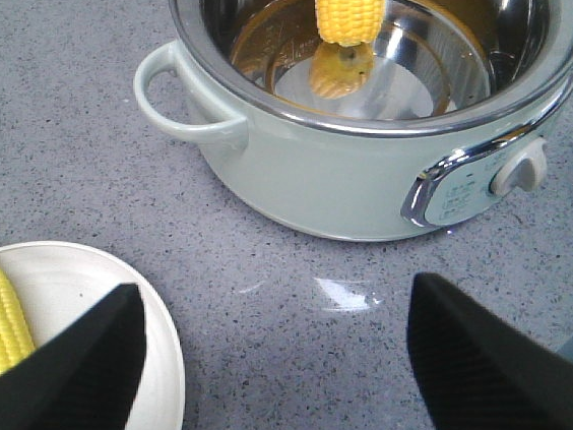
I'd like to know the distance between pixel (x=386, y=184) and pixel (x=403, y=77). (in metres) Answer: roughly 0.156 metres
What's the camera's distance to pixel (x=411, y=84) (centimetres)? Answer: roughly 38.7 centimetres
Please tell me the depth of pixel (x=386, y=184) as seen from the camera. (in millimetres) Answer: roughly 270 millimetres
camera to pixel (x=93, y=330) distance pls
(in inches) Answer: roughly 3.6 inches
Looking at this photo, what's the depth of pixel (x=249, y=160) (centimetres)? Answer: roughly 28.9 centimetres
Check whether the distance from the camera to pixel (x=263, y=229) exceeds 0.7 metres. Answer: no
